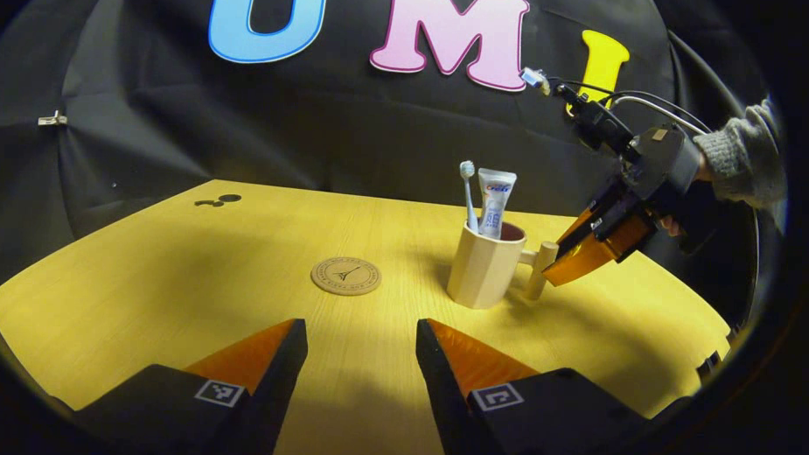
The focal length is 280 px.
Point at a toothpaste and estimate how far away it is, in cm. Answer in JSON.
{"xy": [498, 181], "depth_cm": 29.4}
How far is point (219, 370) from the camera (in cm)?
8.3
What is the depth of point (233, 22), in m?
0.47
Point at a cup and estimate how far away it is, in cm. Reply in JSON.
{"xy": [486, 257], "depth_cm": 28.4}
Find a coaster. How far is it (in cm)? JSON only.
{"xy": [343, 275], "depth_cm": 36.0}
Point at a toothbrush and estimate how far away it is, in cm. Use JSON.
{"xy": [470, 218], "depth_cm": 32.4}
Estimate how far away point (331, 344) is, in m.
0.24
